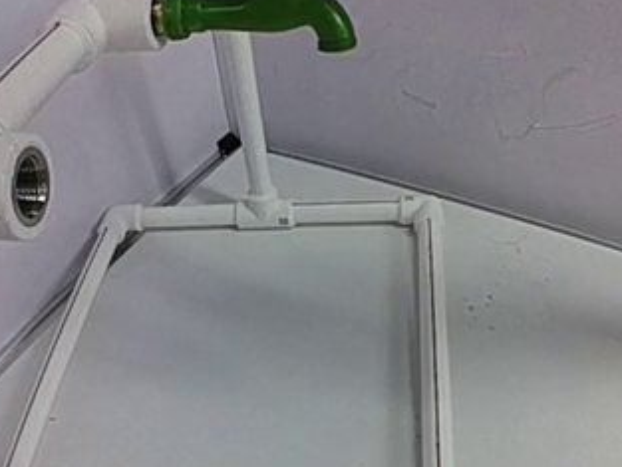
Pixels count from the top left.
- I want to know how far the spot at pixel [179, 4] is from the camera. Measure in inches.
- 12.6 inches.
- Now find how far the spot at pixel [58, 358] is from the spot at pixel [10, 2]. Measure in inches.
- 14.2 inches.
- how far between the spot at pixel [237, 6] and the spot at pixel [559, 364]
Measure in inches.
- 17.6 inches.
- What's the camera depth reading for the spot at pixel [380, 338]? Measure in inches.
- 25.4 inches.
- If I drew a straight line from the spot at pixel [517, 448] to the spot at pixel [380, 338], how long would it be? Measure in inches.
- 6.9 inches.
